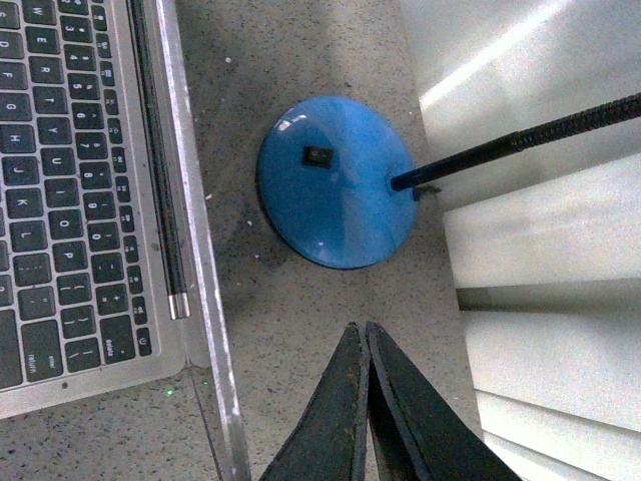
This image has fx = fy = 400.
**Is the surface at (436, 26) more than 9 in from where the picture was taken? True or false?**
true

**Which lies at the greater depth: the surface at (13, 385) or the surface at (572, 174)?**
surface at (572, 174)

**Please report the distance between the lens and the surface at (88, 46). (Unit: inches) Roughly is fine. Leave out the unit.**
10

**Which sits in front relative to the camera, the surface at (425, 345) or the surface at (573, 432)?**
surface at (573, 432)

